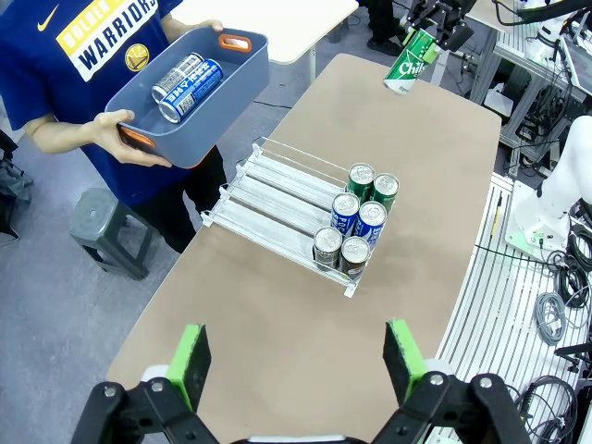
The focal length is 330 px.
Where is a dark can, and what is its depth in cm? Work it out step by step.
Location: (354, 249)
Edge pixels: (340, 258), (367, 258)
Apparent span = 367 - 340 = 27 px
True span ≈ 4.9 cm
Distance = focal length · true span / apparent span = 330 · 4.9 / 27 = 59.9 cm
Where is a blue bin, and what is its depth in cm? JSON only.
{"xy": [183, 143], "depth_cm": 50.1}
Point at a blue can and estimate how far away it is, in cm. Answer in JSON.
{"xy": [206, 74], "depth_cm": 56.0}
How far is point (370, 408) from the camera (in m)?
0.576
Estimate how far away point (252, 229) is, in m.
0.750
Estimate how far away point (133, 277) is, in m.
1.608
